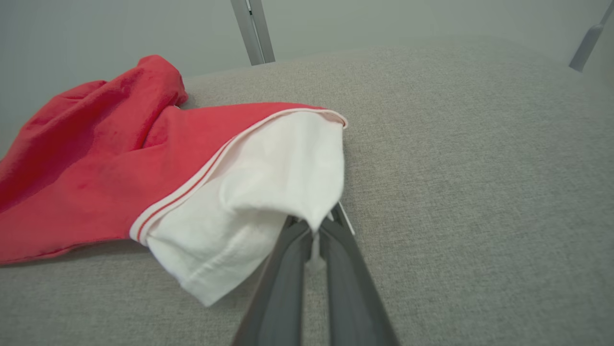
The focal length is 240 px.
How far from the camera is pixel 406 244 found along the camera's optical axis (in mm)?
139

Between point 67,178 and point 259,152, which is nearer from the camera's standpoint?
point 259,152

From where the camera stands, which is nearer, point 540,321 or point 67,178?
point 540,321

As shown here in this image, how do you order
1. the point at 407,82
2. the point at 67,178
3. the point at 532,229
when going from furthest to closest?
1. the point at 407,82
2. the point at 67,178
3. the point at 532,229

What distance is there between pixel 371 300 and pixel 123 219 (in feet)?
0.577

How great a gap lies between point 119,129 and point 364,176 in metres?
0.222

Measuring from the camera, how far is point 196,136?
0.191m

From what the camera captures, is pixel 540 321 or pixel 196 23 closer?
pixel 540 321

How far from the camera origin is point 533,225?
134 mm

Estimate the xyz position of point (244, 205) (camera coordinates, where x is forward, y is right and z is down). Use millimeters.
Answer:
(99, -26, 14)

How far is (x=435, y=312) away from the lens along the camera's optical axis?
116 millimetres

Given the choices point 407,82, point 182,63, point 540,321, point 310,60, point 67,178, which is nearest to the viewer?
point 540,321

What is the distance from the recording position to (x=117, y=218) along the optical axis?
0.529 ft

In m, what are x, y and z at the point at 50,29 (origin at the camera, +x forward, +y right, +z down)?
(0.595, -0.699, -0.390)

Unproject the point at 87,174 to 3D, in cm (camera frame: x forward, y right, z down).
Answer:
(19.8, -18.9, 0.2)

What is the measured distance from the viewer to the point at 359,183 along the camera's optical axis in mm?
172

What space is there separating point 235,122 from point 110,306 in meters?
0.148

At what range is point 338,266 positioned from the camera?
65 mm

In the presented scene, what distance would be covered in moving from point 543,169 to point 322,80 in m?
0.225

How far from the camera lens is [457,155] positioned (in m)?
0.177

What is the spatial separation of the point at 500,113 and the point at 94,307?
1.108ft

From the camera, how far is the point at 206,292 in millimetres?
112

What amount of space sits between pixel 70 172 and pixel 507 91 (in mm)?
418
